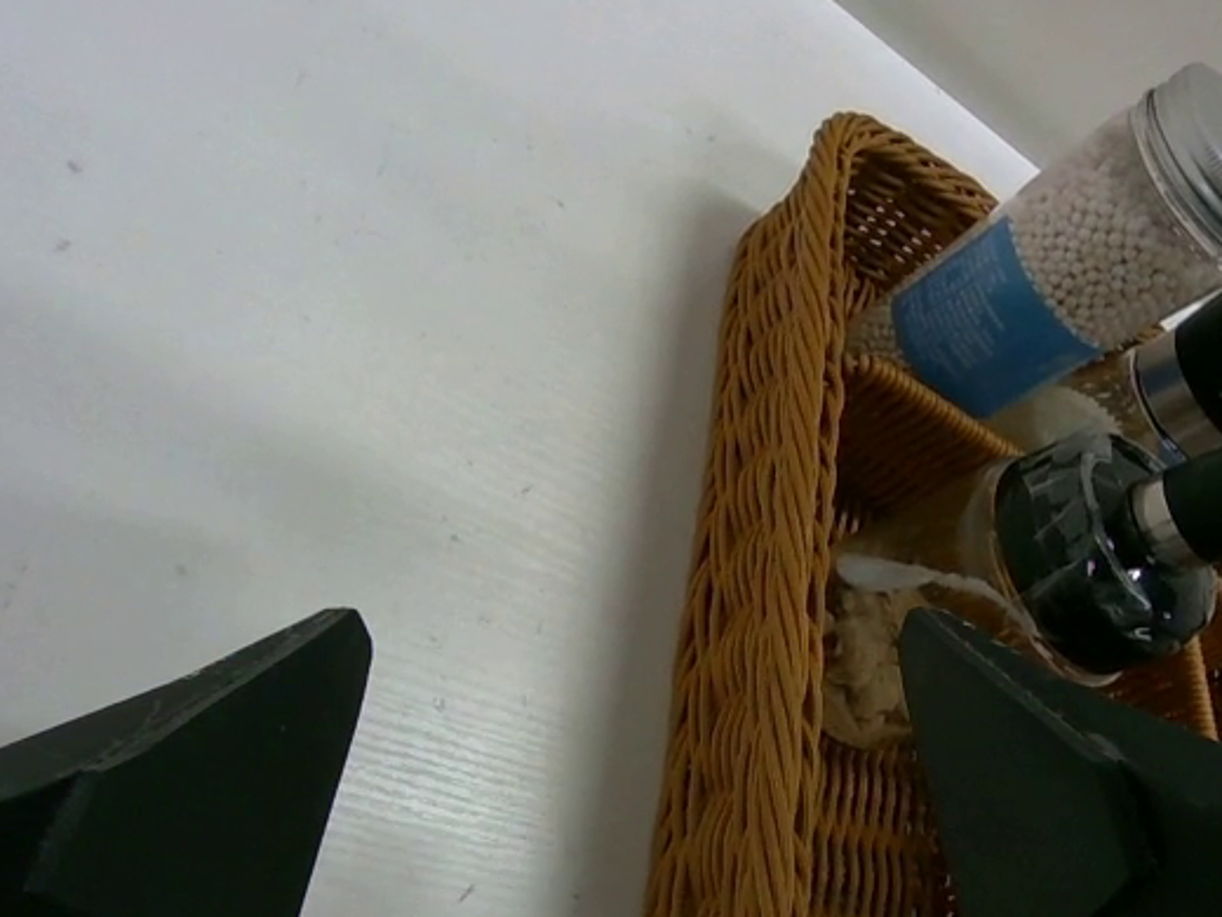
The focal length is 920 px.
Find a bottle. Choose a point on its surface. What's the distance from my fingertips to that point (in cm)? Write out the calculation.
Where the fingertips would meet: pixel (630, 630), depth ≈ 14.9 cm
Bottle: pixel (1180, 196), depth ≈ 24.0 cm
Ahead = object depth − fingertip depth = 24.0 − 14.9 = 9.1 cm
Right of the fingertips ≈ 14.3 cm
Down from the fingertips ≈ -10.4 cm
Total distance = √(ahead² + right² + down²) = √(9.1² + 14.3² + (-10.4)²) = 19.9 cm
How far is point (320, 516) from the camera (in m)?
0.231
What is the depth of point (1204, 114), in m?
0.239
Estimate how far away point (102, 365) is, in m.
0.216
